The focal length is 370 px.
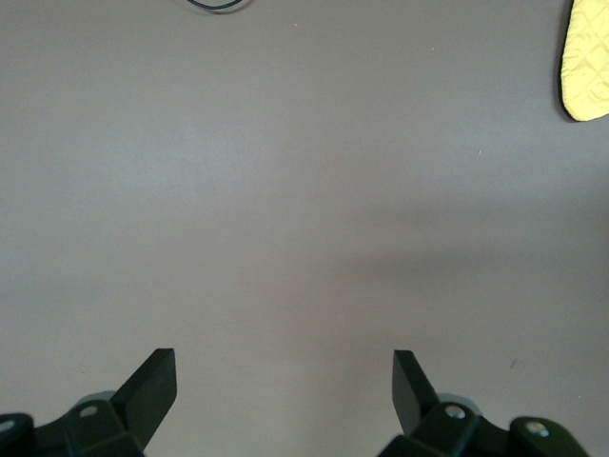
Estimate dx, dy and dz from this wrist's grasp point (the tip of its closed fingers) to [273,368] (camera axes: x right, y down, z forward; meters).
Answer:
(-0.050, 0.179, 0.488)

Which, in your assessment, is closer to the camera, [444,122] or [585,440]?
[444,122]

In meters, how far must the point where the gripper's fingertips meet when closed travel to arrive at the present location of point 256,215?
0.465

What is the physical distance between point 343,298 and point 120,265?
0.385 meters

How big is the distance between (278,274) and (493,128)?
0.429 metres

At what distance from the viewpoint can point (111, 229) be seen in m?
0.617

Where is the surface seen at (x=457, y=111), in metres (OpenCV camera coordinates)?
(0.243, -0.196, 0.594)

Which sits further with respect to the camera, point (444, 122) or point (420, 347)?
point (420, 347)

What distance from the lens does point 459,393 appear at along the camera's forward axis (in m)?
0.662

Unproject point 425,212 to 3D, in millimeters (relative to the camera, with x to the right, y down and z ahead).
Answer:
(198, -33, 616)

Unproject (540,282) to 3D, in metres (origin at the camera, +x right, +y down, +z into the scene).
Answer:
(0.403, 0.086, 0.634)

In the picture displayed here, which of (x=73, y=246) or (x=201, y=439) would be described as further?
(x=201, y=439)

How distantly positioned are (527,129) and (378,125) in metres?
0.246

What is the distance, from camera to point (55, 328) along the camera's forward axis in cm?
64.1

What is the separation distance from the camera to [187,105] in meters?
0.591

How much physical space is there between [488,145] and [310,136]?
292mm

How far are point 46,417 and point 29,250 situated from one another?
1.009 ft

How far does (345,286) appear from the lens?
0.632m

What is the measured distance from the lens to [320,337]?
0.645 m

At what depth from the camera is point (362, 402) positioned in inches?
26.09

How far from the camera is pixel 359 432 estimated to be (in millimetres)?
671

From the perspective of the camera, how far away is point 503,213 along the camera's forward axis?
2.025 feet

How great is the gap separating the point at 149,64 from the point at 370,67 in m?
0.351

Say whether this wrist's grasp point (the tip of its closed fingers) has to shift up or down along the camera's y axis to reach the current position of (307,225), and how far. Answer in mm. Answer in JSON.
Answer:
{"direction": "up", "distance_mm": 75}

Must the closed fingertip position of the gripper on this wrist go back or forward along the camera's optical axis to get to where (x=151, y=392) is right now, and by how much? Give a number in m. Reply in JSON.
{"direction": "back", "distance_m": 0.035}
